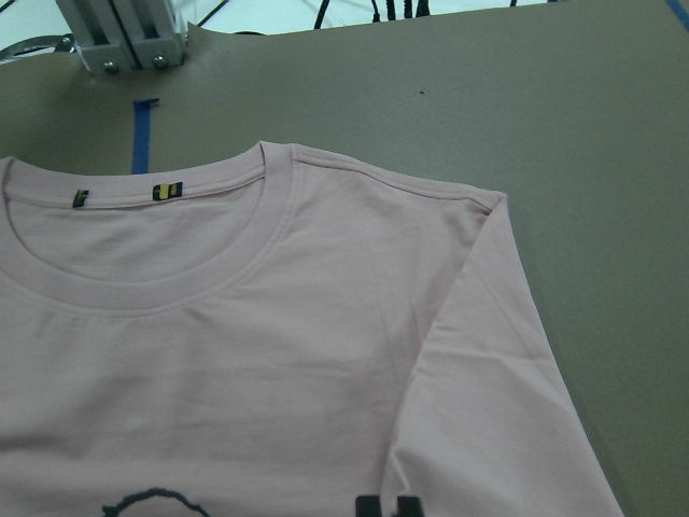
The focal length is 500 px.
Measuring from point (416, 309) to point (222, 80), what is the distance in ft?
0.693

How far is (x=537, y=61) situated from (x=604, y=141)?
80 millimetres

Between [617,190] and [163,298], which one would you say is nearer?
[163,298]

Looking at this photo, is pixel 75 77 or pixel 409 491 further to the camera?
pixel 75 77

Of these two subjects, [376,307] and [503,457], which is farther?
[376,307]

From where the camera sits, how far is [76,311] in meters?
0.259

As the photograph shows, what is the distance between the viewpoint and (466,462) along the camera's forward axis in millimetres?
222

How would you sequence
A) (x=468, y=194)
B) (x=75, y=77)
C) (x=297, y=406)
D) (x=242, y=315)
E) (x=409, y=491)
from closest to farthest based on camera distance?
1. (x=409, y=491)
2. (x=297, y=406)
3. (x=242, y=315)
4. (x=468, y=194)
5. (x=75, y=77)

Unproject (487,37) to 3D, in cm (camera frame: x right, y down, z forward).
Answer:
(10.4, -16.2, 36.7)

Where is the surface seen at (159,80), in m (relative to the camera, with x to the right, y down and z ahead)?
(-0.129, -0.122, 0.344)

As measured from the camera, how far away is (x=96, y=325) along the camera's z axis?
10.04 inches

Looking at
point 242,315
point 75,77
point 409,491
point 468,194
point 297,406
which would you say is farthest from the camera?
point 75,77

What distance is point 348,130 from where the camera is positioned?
1.055 feet

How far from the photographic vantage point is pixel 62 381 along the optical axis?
0.789ft

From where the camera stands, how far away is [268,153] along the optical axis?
0.311 meters

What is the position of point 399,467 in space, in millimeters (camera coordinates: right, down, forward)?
(24, 92, 217)

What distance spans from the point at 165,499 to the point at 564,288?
0.722 ft

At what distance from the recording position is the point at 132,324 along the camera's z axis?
10.06 inches

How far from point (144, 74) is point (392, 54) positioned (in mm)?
175

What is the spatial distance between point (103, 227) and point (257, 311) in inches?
4.18

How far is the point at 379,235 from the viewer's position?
0.925 feet

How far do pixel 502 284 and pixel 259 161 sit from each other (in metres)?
0.162

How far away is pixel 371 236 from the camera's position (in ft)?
0.924
